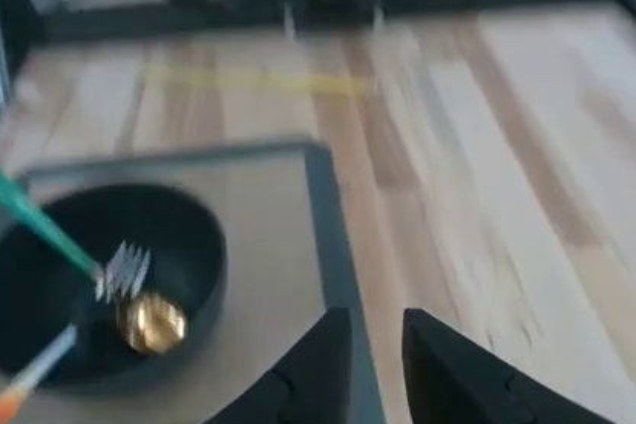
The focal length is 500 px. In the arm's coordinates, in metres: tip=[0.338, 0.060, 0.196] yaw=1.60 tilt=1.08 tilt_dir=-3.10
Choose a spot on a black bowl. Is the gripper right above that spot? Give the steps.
Black bowl: at (31, 293)
Going straight down, the gripper lands: below the picture
Error right in the picture ≈ -0.203 m
Error up in the picture ≈ 0.123 m
Picture right, in the arm's axes = (cos(yaw), sin(yaw)) = (cos(1.60), sin(1.60)) = (-0.029, 1.000)
Picture up, in the arm's axes = (-sin(yaw), cos(yaw)) = (-1.000, -0.029)
Move = error right × picture right + error up × picture up = -0.203 × (-0.029, 1.000) + 0.123 × (-1.000, -0.029) = (-0.117, -0.207) m
Target = tip + move = (0.338, 0.060) + (-0.117, -0.207) = (0.221, -0.147) m
Distance to move = √((-0.117)² + (-0.207)²) = 0.238 m
Lined up (within 0.02 m)? 0.238 ≥ 0.02, so no
